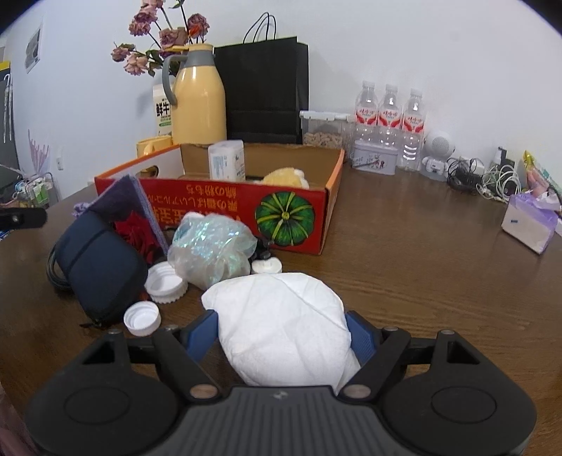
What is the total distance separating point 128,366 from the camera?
63mm

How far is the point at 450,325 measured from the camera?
185 mm

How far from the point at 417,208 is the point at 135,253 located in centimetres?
41.4

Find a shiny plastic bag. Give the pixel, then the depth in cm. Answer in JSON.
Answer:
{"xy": [210, 248], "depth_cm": 18.5}

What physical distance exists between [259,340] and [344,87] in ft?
2.354

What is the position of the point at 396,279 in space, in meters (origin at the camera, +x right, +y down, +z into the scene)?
(0.113, 0.026, 0.239)

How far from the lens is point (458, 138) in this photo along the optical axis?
0.555 m

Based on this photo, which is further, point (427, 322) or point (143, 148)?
point (143, 148)

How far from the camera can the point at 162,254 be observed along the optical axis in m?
0.256

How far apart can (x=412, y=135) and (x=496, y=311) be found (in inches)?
20.87

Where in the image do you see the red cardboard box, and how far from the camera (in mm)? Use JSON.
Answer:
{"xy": [210, 207], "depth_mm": 270}

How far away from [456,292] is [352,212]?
19.3 cm

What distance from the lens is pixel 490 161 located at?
54.3 cm

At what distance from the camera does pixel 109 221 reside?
0.247 m

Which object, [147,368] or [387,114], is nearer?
[147,368]

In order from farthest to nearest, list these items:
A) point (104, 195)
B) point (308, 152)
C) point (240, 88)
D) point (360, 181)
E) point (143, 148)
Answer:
point (240, 88)
point (143, 148)
point (360, 181)
point (308, 152)
point (104, 195)

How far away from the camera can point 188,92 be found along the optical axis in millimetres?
496

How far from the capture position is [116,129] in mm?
914

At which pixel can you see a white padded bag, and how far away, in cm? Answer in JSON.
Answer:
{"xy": [281, 322], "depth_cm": 12.8}

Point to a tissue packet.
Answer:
(530,225)

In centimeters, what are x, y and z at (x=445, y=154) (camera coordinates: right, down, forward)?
(42.3, -25.5, 54.4)
